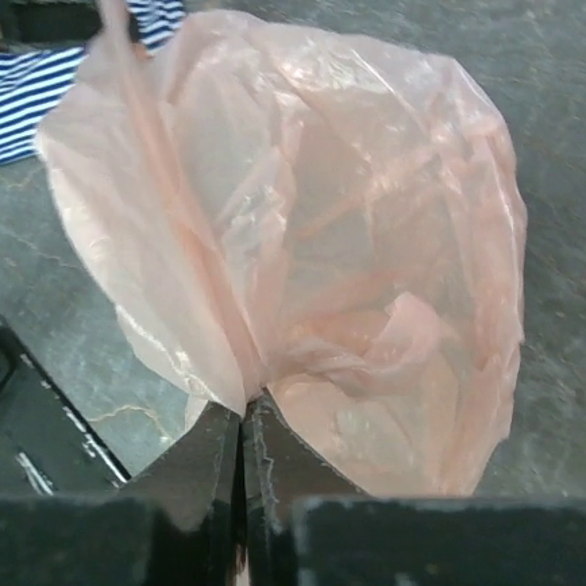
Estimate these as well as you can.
Q: how far do I still have to push forward to be even with the trash bag @ <313, 230>
Reply in plain English.
A: The forward distance from the fingertips along the gripper's pointing direction to the trash bag @ <313, 230> is 6.4 cm.
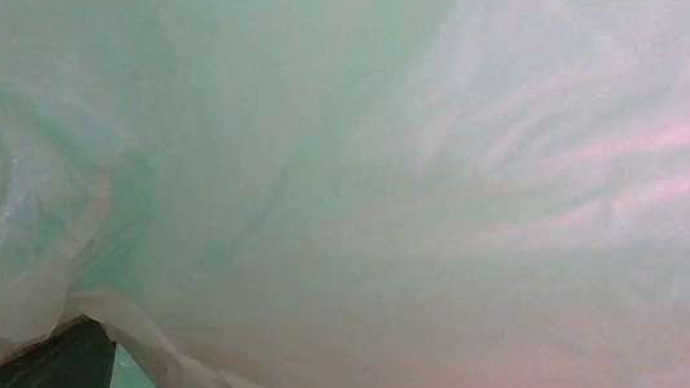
Q: how far do I still have to push forward to be even with the bag @ <446, 208>
Reply in plain English.
A: The forward distance from the fingertips along the gripper's pointing direction to the bag @ <446, 208> is 2.3 cm.
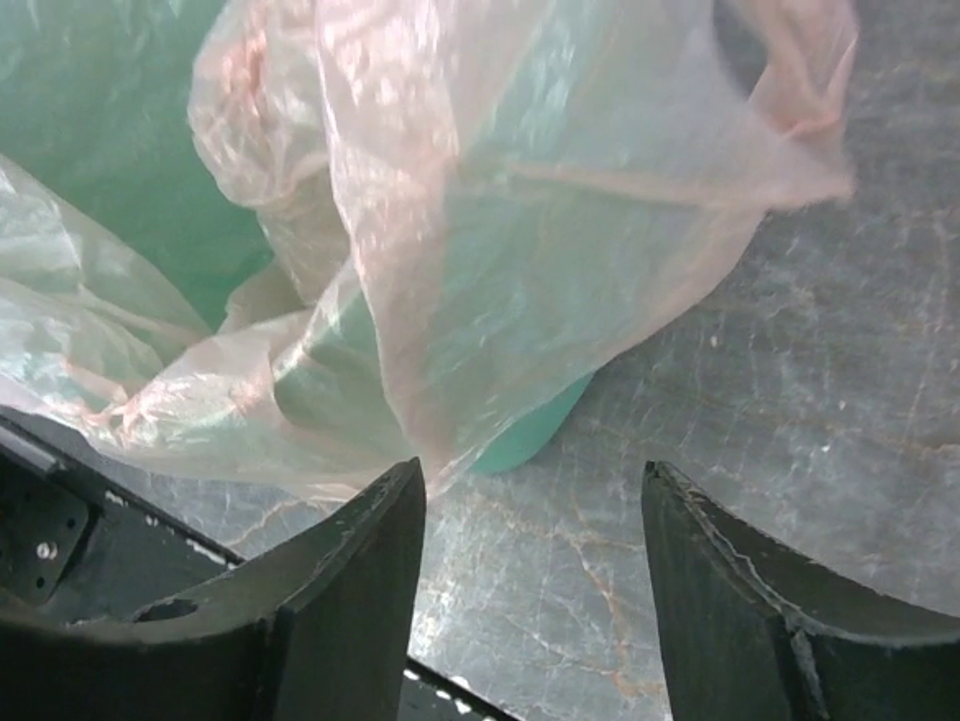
Q: how far do I still have to push forward to be even with the bin @ <61, 99>
Reply in plain English.
A: The forward distance from the fingertips along the gripper's pointing direction to the bin @ <61, 99> is 15.6 cm.
